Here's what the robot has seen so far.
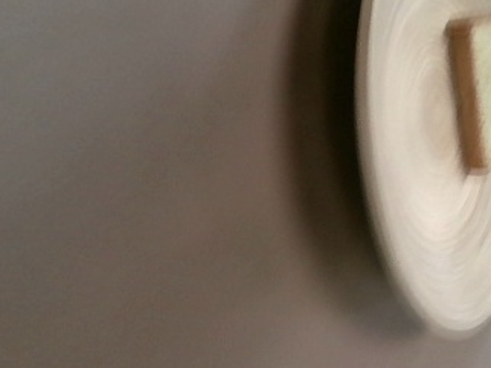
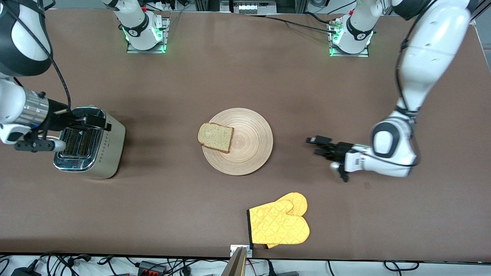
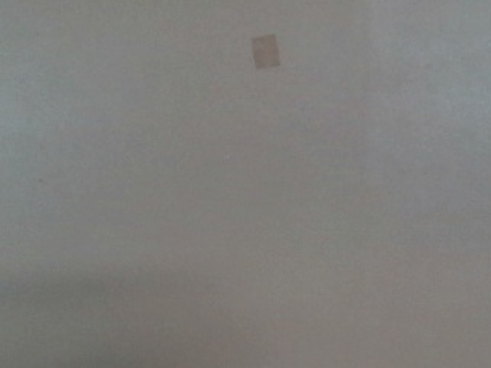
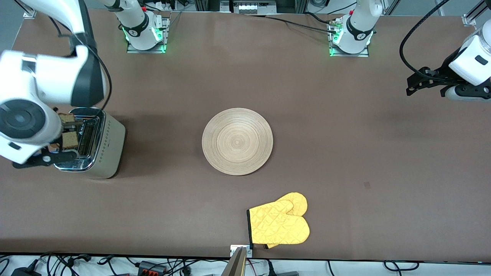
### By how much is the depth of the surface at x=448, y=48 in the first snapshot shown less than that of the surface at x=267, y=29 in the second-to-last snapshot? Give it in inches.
6.7in

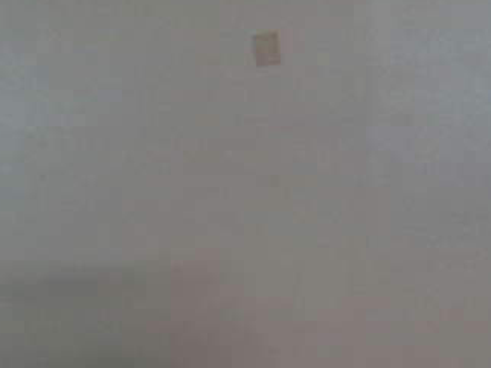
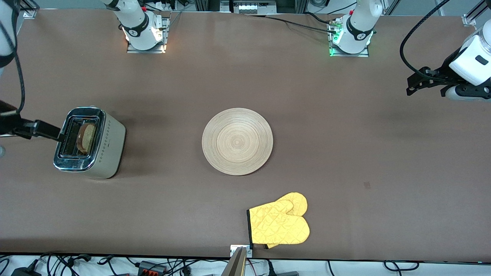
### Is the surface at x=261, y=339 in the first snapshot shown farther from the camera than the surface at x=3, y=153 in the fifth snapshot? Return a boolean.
false

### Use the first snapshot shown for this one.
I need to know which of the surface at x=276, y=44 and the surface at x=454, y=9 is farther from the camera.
the surface at x=454, y=9

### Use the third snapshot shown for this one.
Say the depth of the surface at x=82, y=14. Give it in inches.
about 23.0in

